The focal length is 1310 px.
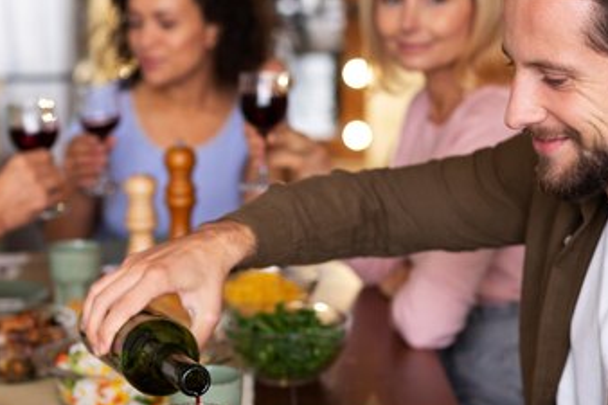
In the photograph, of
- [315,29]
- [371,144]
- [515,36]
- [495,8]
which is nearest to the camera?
[515,36]

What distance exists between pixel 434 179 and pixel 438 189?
2 centimetres

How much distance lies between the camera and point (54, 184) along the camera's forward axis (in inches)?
99.4

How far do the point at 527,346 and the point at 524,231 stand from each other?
20 centimetres

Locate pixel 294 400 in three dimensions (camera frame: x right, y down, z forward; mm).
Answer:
(-16, 312, 2062)

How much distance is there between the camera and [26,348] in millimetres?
2094

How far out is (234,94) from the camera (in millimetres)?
3529

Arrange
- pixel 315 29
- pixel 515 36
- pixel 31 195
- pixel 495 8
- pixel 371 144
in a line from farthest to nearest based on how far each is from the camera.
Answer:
pixel 315 29
pixel 371 144
pixel 495 8
pixel 31 195
pixel 515 36

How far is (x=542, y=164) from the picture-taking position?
5.30 feet

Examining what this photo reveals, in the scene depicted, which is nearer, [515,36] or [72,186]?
[515,36]

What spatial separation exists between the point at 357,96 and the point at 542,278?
4.55m

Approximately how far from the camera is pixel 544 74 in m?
1.55

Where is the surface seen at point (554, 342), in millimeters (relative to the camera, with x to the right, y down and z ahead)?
(347, 194, 1823)

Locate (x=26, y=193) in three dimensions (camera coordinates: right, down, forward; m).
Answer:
(-0.53, -0.02, 2.50)

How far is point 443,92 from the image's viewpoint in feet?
9.79

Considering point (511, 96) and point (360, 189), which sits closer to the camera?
point (511, 96)

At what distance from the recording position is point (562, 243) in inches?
73.1

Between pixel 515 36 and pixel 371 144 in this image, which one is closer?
pixel 515 36

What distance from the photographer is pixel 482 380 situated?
2.54 meters

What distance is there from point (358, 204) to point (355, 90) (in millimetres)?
4410

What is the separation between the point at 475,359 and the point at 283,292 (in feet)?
1.55

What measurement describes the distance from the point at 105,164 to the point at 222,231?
1312mm

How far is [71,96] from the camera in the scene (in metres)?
5.50
